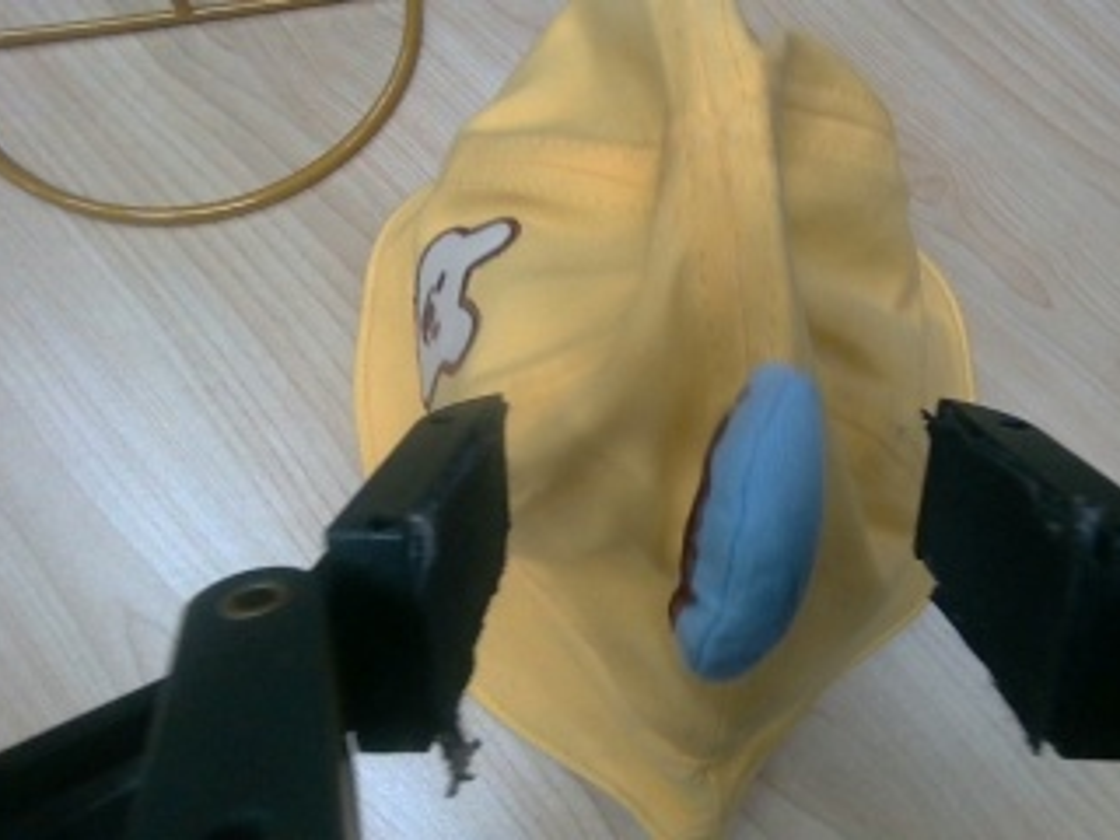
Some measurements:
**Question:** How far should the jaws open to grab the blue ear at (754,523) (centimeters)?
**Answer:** 1.5 centimeters

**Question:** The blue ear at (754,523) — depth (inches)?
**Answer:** 4.0 inches

